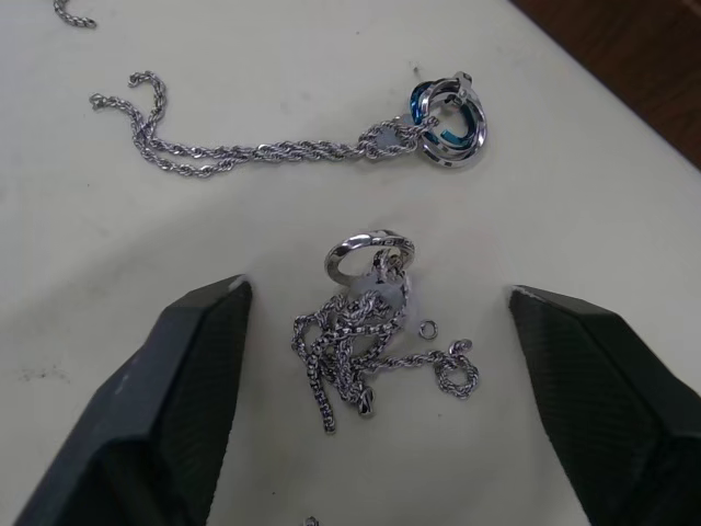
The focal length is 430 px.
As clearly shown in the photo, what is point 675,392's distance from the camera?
0.061m

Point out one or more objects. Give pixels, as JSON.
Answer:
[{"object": "bunched silvery chain", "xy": [367, 334]}]

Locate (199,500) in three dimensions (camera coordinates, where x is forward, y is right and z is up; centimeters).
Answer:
(6.9, -2.4, -3.8)

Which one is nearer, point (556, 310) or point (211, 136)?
point (556, 310)

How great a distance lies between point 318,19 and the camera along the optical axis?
0.432ft

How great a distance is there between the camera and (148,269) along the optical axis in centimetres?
10.8

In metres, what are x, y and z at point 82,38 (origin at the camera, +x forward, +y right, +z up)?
(0.124, -0.078, 0.065)

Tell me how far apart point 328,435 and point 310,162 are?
0.071 m

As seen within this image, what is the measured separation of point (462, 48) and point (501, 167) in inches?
1.66

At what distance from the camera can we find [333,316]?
0.328 feet

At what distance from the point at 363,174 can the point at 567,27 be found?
7.9 centimetres

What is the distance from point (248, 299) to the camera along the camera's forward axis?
0.104m

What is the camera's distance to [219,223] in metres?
0.113

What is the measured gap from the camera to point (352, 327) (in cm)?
9.7

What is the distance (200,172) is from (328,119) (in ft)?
0.127

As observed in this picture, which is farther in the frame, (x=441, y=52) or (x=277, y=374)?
(x=441, y=52)

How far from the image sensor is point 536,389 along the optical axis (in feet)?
0.310
